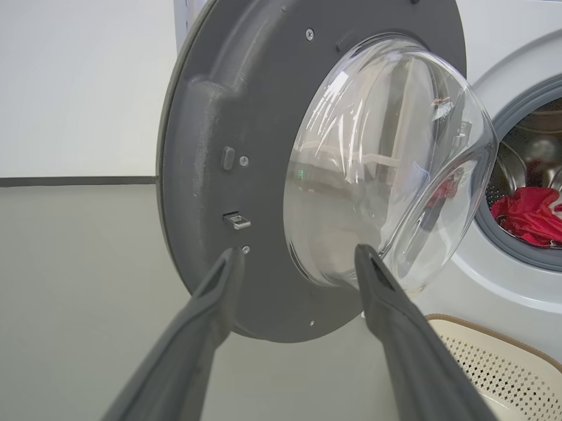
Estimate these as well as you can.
From where this photo was taken, how far away is pixel (362,351)? about 62.5 cm
Give me the depth of pixel (87,339). about 65.3 cm
Distance from camera to pixel (393,241): does it exceed 40 cm? no
is pixel (4,59) closer than 100 cm to the camera no
How far from the camera would you say pixel (324,361) is? about 60.7 cm
camera to pixel (278,286) distance pls about 26.3 cm
From the camera's point of view, is pixel (324,290) more than 10 cm away? yes
